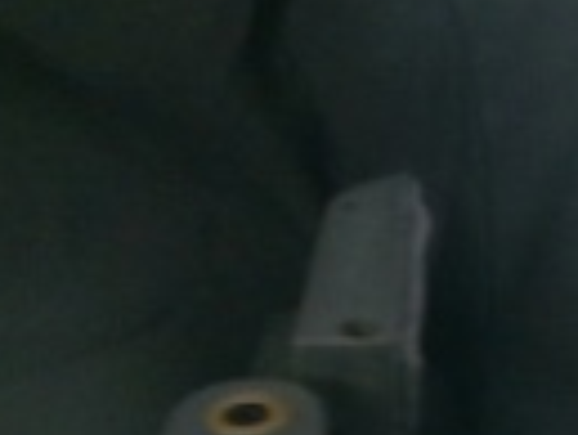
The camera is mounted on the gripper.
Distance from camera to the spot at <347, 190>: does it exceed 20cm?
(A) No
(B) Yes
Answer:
(A)
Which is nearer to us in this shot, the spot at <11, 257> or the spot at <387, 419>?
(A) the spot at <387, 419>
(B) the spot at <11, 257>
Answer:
(A)
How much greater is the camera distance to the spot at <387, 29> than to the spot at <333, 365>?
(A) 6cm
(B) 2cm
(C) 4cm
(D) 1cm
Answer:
(C)
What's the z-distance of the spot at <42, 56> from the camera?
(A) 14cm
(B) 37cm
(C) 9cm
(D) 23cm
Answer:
(A)
